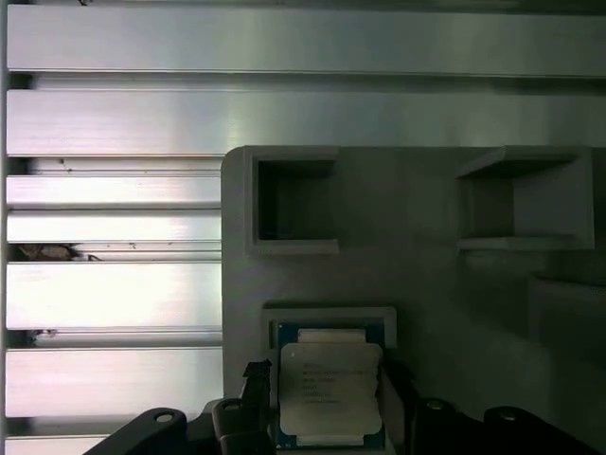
Query: In this picture, how far from the camera is the surface at <567, 152> (inches)? Digits only.
Result: 5.3
Query: In this picture, how far from the camera is the cpu at <331, 378> (inches)? Digits only.
Result: 6.1
Query: In this picture, how far from the camera is the grey fixture plate at <425, 246> (inches)? Digits only.
Result: 6.7
